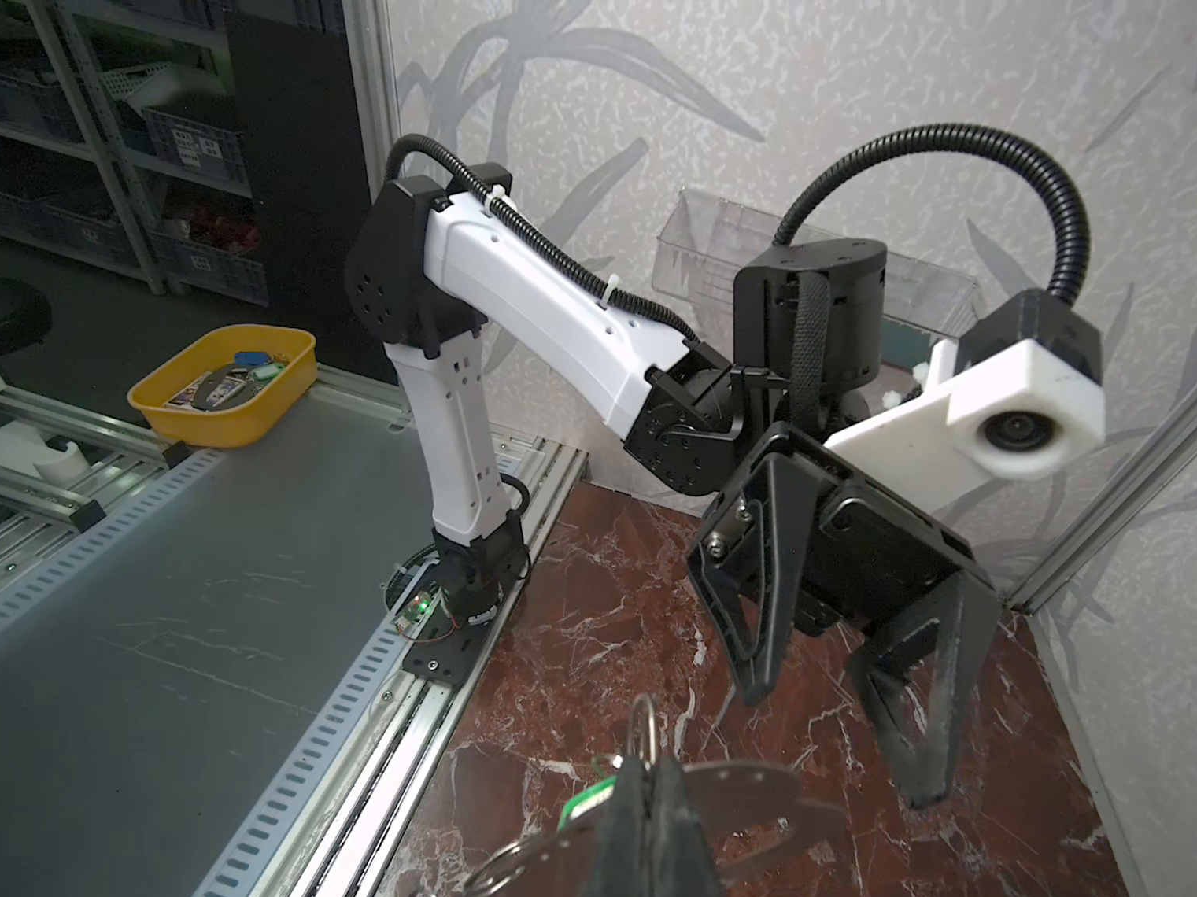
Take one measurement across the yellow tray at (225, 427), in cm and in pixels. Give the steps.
Actual span ≈ 25.5 cm
Edges: (162, 436), (307, 332)
Span in pixels = √((307 − 162)² + (436 − 332)²) = 178 px
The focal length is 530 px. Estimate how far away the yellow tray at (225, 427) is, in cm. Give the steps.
Depth = focal length × actual span ÷ span in pixels = 530 × 25.5 ÷ 178 = 75.9 cm
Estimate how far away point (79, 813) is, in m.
0.449
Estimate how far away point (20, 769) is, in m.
0.464
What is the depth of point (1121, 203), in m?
0.542
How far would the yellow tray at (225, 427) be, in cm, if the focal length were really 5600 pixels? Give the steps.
Depth = focal length × actual span ÷ span in pixels = 5600 × 25.5 ÷ 178 = 802.2 cm
